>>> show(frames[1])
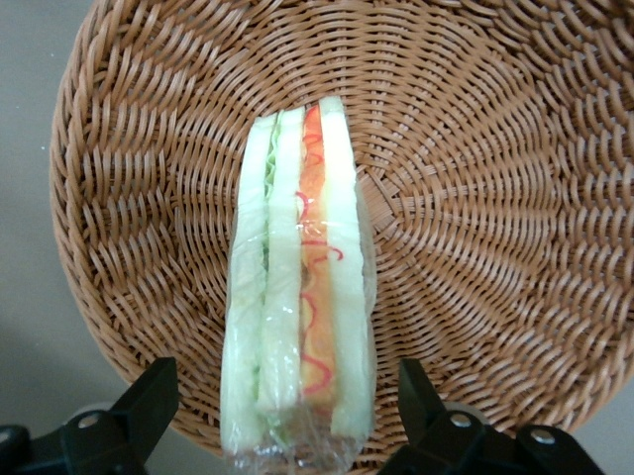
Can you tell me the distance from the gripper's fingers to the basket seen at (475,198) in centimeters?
13 centimetres
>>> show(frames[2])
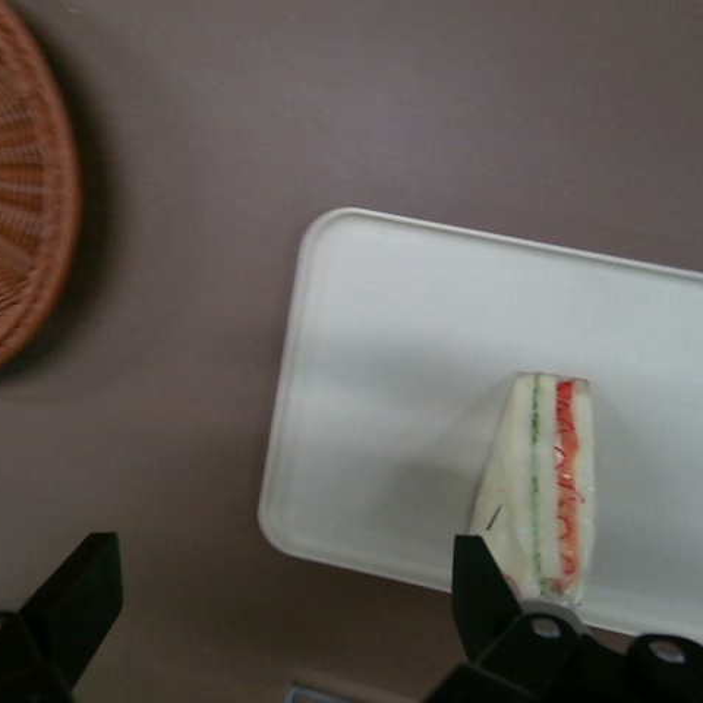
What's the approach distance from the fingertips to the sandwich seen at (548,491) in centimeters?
18 centimetres
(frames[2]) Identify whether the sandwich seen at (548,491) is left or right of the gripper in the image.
right
